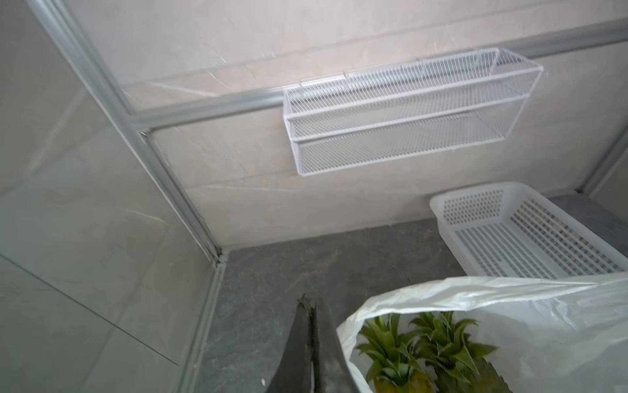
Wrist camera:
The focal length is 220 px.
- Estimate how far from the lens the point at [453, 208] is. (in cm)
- about 62.0 centimeters
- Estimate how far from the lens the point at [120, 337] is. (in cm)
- about 40.3 centimeters
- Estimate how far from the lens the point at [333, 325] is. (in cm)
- about 8.2 centimeters
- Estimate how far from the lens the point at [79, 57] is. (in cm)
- about 39.0 centimeters
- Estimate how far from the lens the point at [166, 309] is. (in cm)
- about 51.8 centimeters
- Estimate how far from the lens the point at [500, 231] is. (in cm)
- about 60.5 centimeters
